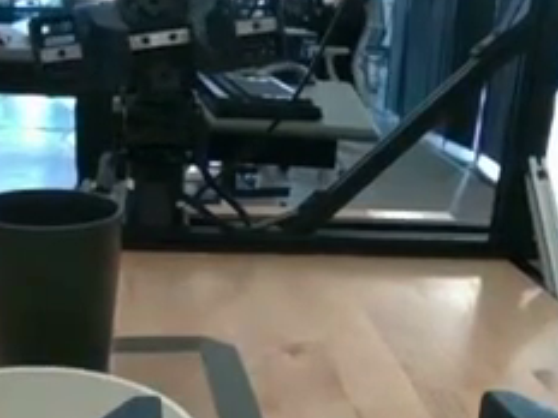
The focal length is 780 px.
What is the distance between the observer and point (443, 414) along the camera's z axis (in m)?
0.483

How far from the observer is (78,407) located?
1.129ft

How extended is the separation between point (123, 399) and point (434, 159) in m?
5.145

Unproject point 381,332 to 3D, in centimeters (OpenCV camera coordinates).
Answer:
(7.8, 9.6, 59.8)

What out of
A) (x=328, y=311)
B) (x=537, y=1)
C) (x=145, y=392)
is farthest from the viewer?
(x=537, y=1)

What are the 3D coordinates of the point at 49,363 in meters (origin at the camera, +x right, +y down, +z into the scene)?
(-0.117, 0.079, 0.387)

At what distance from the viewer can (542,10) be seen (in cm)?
74.5

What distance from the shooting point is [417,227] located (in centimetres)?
83.9

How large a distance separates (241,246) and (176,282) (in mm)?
111

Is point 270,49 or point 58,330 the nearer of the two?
point 58,330

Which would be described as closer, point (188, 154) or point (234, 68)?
point (234, 68)

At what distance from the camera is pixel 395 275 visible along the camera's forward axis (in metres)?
0.733

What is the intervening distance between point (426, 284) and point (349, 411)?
25.6 centimetres

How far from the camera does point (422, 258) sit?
0.788 meters

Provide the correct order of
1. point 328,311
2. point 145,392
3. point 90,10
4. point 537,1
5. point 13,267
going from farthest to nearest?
point 537,1
point 328,311
point 90,10
point 13,267
point 145,392

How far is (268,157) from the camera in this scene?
1.125 metres

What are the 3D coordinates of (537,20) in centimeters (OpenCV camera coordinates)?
(23.8, -17.2, 74.7)

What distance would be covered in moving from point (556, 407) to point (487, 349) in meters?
0.087

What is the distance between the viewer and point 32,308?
0.374 meters

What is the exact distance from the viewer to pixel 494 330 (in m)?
0.621

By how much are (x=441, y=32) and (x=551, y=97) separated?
4963mm

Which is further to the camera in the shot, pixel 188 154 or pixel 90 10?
pixel 188 154

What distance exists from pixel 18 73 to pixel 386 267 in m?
0.642
